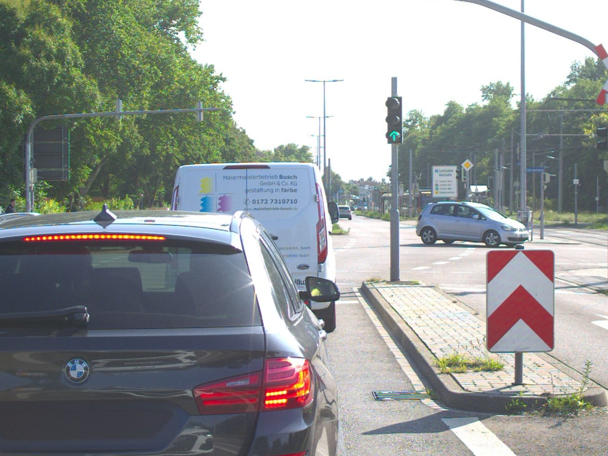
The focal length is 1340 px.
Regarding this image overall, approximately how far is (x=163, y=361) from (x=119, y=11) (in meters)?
62.9

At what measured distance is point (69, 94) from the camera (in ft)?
194

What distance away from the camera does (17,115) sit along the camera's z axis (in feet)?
182

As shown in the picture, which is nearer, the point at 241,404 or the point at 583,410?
the point at 241,404

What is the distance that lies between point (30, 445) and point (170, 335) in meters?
0.62

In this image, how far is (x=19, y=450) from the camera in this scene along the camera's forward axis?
459 centimetres

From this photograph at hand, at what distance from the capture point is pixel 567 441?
899cm

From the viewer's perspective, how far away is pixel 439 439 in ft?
28.0

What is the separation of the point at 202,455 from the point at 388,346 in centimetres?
967

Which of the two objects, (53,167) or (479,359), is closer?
(479,359)

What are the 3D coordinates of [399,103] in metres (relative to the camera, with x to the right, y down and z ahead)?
(1.64, -2.12, 22.95)

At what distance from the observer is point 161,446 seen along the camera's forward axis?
14.7 feet

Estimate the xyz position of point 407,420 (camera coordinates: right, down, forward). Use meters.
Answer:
(0.73, 1.34, 9.36)

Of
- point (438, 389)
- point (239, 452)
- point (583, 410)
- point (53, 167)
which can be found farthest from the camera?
point (53, 167)

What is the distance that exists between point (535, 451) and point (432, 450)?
0.64 m

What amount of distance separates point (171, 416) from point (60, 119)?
58802mm

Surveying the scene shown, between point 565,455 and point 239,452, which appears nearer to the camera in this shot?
point 239,452

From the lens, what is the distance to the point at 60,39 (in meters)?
58.0

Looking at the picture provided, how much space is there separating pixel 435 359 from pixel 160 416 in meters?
7.64

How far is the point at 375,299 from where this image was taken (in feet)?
67.1

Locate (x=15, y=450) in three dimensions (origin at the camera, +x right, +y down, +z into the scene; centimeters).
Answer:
(-98, 75, 453)

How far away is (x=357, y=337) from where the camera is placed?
49.0ft

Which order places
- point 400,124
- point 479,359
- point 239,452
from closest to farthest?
point 239,452 < point 479,359 < point 400,124
